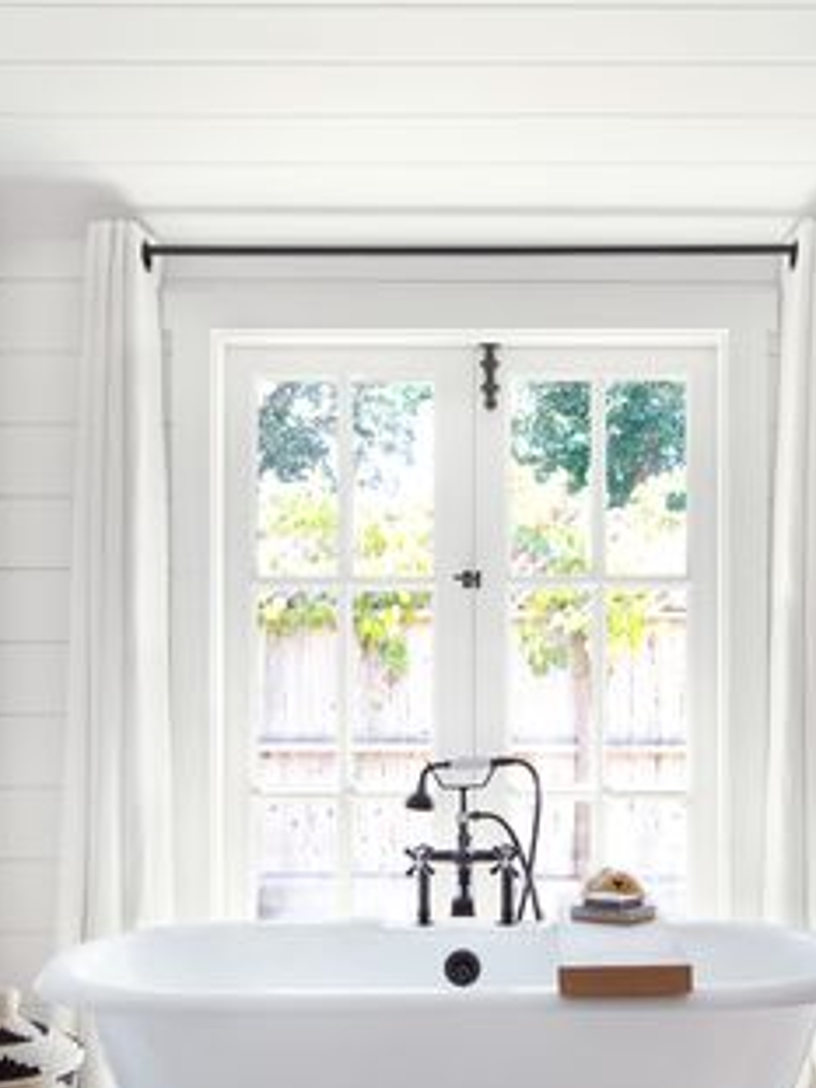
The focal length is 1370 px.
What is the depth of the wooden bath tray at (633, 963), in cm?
289.1
